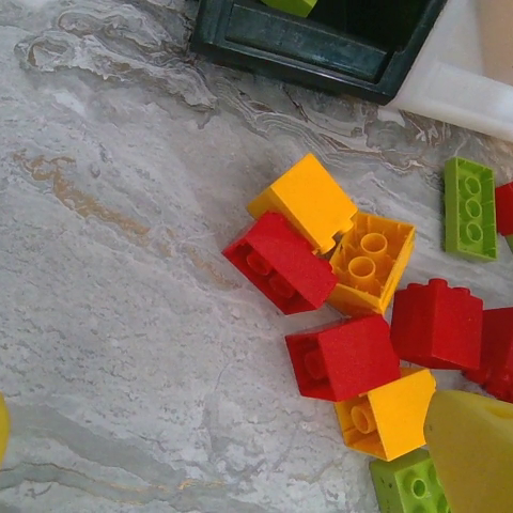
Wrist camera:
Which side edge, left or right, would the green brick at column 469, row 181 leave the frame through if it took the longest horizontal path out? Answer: Left.
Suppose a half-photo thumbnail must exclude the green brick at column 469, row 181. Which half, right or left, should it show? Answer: Left.
